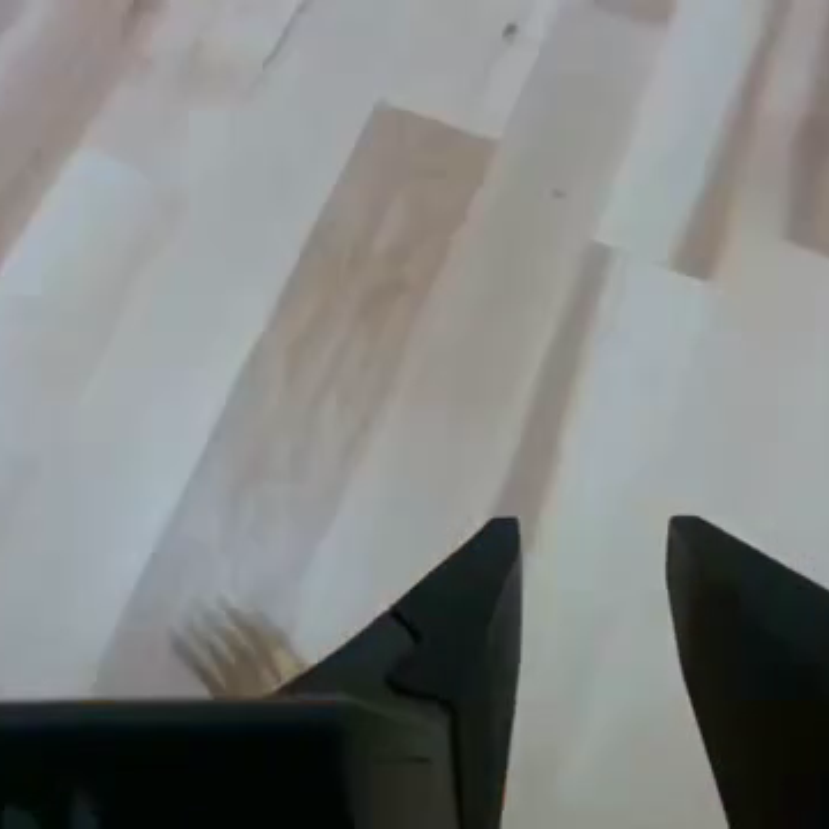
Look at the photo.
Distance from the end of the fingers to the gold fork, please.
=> About 5.9 in straight-line.
